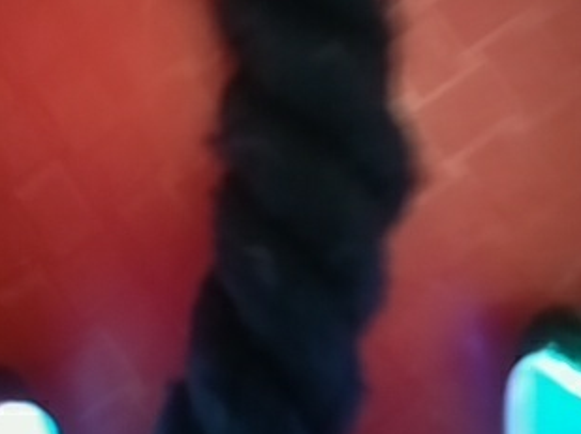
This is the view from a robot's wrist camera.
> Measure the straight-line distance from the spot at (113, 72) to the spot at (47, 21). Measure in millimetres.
10 millimetres
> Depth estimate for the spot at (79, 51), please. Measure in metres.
0.072 metres
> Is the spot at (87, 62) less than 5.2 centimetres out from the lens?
no
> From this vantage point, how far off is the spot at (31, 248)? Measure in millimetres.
72 millimetres
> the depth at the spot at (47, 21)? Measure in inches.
2.8 inches
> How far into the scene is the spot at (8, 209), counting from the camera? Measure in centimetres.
7.2 centimetres
